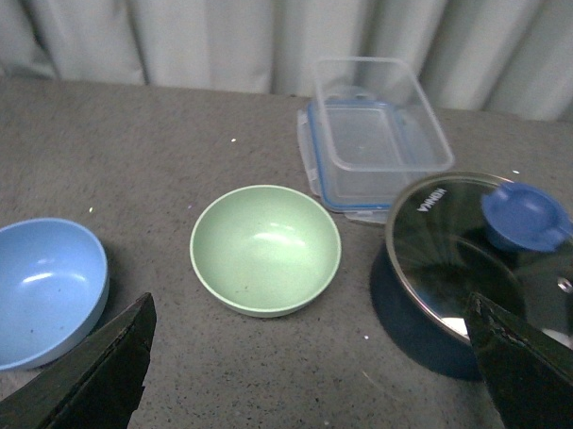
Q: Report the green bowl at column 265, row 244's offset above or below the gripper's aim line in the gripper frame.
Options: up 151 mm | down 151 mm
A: down 151 mm
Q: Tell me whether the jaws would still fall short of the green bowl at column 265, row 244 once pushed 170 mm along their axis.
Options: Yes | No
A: Yes
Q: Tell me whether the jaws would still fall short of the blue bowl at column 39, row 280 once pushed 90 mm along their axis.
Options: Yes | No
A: Yes
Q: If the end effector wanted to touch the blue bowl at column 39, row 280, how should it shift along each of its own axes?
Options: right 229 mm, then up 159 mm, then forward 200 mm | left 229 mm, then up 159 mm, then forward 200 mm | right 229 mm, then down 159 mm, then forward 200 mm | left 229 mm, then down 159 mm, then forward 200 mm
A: left 229 mm, then down 159 mm, then forward 200 mm
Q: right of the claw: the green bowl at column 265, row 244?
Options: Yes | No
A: No
